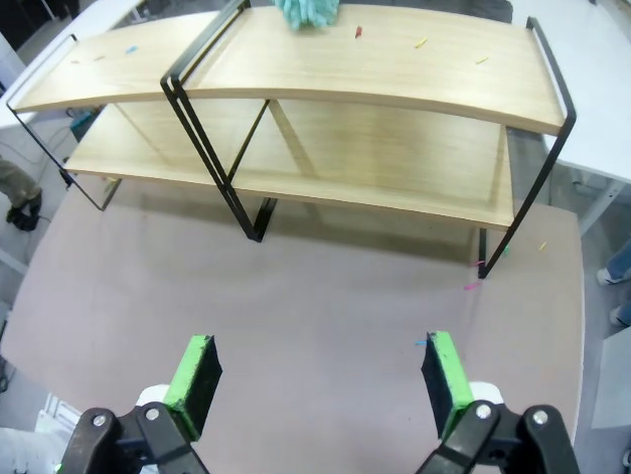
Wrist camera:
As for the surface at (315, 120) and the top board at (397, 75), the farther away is the surface at (315, 120).
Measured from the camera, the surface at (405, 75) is 0.315 m away.
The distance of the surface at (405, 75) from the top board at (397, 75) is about 0.008 m.
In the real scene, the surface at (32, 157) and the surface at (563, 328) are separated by 2.747 m, point to point.
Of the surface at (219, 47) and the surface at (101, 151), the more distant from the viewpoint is the surface at (101, 151).
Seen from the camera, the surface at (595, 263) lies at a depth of 1.314 m.
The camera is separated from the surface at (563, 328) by 0.487 m.
